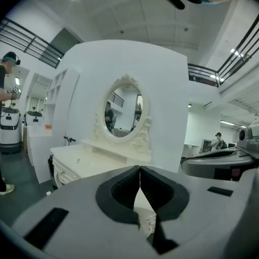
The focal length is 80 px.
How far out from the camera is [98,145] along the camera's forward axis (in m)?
0.74

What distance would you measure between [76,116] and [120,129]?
0.77 meters

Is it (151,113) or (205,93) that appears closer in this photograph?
(151,113)

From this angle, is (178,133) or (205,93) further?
(205,93)

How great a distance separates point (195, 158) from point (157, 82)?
777mm

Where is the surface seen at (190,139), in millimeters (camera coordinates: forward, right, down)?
(2885, 2873, 493)

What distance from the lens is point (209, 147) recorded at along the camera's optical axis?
99.69 inches

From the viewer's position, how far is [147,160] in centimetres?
51.0

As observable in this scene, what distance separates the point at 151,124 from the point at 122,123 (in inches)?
11.08

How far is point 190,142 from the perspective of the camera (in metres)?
2.88

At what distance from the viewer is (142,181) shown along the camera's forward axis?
0.308 feet

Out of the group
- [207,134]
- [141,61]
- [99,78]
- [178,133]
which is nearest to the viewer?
[178,133]

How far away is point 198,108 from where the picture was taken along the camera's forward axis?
9.166 feet

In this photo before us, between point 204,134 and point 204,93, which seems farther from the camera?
point 204,134

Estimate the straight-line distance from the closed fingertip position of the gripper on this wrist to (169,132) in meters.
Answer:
0.60

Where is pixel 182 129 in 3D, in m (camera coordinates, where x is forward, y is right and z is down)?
(0.569, 0.459, 0.001)

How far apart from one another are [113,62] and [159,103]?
0.89 m

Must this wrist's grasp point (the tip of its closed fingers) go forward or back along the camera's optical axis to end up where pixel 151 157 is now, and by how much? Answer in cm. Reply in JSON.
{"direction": "forward", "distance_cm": 50.0}

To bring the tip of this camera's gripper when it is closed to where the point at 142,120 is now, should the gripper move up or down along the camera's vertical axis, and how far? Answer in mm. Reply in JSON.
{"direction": "up", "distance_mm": 137}

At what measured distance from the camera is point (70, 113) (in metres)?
1.09

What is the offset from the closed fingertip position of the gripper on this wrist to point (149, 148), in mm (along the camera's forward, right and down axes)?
(550, 159, 113)

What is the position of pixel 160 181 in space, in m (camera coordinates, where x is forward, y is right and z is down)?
(0.060, 0.028, 0.050)

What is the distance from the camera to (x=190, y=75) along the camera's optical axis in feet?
6.37

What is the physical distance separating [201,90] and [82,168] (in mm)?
3620

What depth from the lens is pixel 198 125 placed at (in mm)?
2778

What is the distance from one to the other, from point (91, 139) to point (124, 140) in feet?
1.39

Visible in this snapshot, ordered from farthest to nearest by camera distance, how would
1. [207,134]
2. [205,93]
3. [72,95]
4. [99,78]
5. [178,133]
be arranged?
[207,134]
[205,93]
[72,95]
[99,78]
[178,133]
